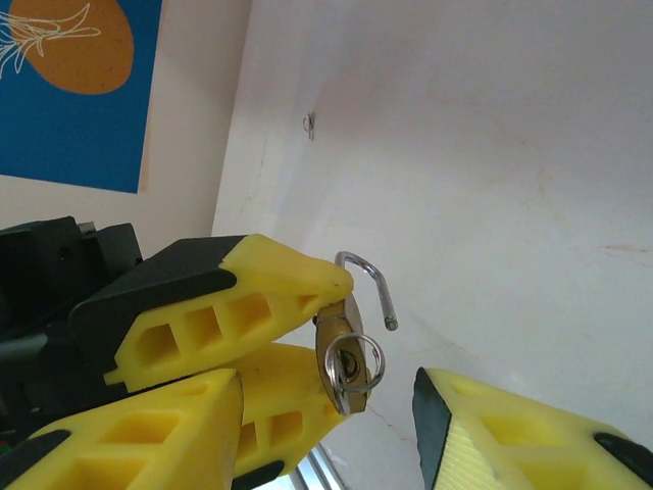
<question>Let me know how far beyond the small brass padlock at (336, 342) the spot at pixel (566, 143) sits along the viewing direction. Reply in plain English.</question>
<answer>That's about 6.3 cm.</answer>
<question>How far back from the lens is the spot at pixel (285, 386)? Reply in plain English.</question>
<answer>Roughly 11.4 cm.</answer>
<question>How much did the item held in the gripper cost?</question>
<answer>The photo doesn't show what it cost, so I can't tell.</answer>
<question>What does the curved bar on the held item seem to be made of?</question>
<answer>Shiny silvery metal</answer>
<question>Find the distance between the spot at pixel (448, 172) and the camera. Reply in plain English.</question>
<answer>The spot at pixel (448, 172) sits about 23.1 cm away.</answer>
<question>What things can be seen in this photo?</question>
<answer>Yellow and black gripper fingers, a small open padlock with a ring hanging from it, a tiny silvery item on a pale surface, and a blue and orange picture.</answer>
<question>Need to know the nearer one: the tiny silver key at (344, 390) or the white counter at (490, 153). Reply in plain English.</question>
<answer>That would be the tiny silver key.</answer>
